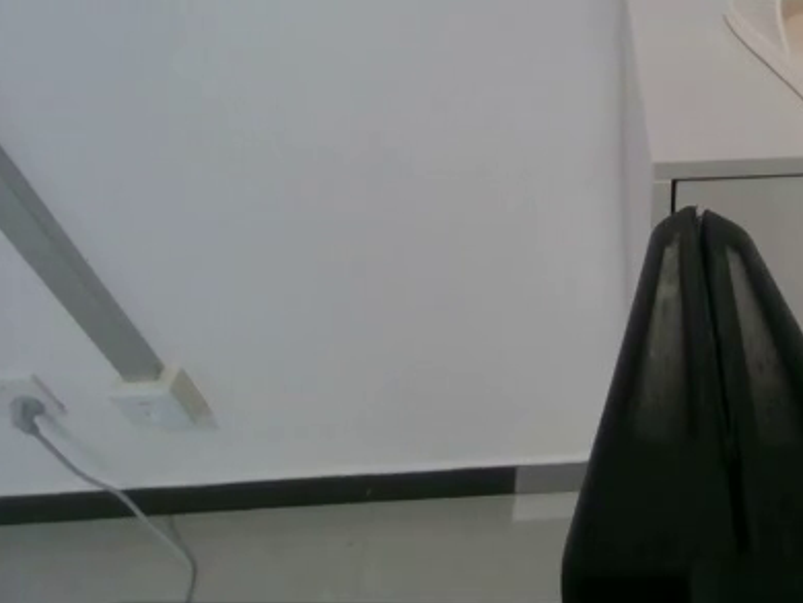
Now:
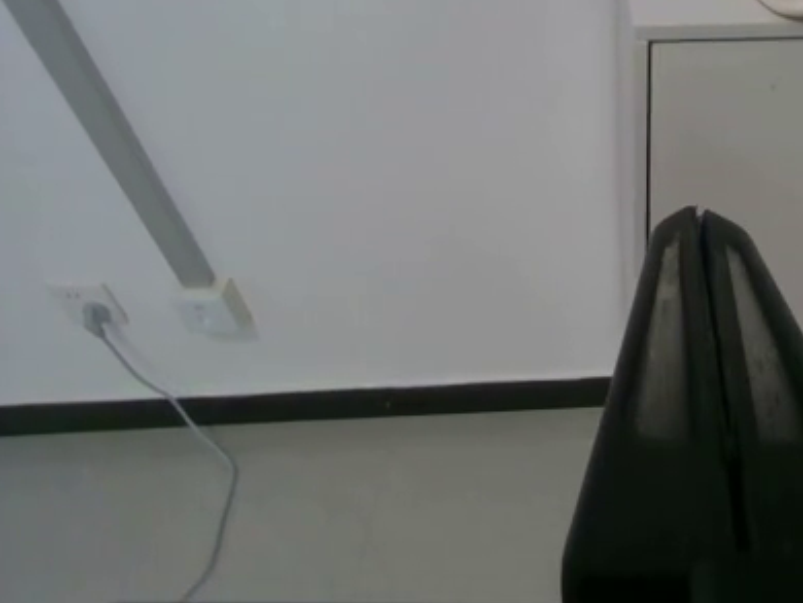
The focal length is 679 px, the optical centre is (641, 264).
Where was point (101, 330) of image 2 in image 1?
[33, 424]
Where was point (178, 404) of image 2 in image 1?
[124, 495]
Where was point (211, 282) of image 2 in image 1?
[157, 375]
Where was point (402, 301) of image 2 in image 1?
[377, 389]
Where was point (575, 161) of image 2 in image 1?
[573, 243]
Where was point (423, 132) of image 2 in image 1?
[394, 214]
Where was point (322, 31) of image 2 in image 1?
[268, 104]
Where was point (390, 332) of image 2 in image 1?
[365, 420]
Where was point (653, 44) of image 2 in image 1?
[678, 182]
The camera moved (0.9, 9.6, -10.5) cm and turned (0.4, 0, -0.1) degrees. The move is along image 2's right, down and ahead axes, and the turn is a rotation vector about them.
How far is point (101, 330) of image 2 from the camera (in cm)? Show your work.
In image 1: (33, 424)
Lens distortion: small
With the camera's turn undone = (33, 424) rotated by (-0.4, 0, 0.1) degrees = (32, 428)
Disparity in y = 428 - 330 = 98 px
Pixels from centre = 428 - 264 = 164 px
Depth = (focal length * move down - pixels from centre * move ahead) / disparity = (679 * 9.6 - 164 * (-10.5)) / 98 = (6518.4 - (-1722)) / 98 = 8240.4 / 98 = 84.1 cm
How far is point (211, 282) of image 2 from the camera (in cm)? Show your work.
In image 1: (157, 375)
Lens distortion: small
With the camera's turn undone = (157, 375) rotated by (-0.4, 0, 0.1) degrees = (156, 379)
Disparity in y = 379 - 282 = 97 px
Pixels from centre = 379 - 264 = 115 px
Depth = (focal length * move down - pixels from centre * move ahead) / disparity = (679 * 9.6 - 115 * (-10.5)) / 97 = (6518.4 - (-1207.5)) / 97 = 7725.9 / 97 = 79.6 cm
